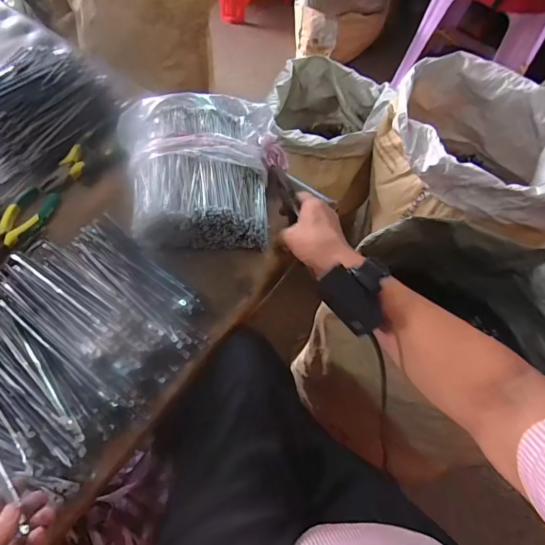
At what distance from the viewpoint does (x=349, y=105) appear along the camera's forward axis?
106.5 centimetres

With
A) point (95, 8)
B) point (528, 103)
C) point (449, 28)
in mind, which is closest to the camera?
point (528, 103)

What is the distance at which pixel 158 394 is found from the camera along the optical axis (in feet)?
1.417

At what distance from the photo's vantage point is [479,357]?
1.134ft

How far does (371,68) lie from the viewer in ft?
7.013

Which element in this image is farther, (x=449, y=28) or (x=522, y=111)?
(x=449, y=28)

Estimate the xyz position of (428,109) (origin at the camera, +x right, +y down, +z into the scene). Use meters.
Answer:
(0.353, -0.373, 0.912)

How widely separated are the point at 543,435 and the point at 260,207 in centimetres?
35.9

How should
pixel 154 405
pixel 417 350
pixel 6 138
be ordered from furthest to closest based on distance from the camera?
pixel 6 138 → pixel 154 405 → pixel 417 350

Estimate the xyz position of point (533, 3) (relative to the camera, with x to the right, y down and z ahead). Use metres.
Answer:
(0.759, -0.788, 1.185)

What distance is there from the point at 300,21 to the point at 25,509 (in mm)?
1814

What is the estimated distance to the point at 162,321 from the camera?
43.9cm

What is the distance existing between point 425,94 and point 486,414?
76.7 cm

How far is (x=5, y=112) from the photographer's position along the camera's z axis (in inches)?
20.72

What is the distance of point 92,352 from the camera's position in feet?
1.336

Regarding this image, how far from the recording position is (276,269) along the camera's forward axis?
0.529 m

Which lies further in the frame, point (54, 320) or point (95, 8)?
point (95, 8)

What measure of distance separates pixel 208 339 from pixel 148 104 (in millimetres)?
320

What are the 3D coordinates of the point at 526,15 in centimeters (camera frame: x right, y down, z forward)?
(75.5, -77.1, 121.2)

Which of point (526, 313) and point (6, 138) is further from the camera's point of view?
point (526, 313)

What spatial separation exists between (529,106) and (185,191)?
0.721 metres

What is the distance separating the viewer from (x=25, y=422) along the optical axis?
0.386m

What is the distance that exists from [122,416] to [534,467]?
36.3 cm
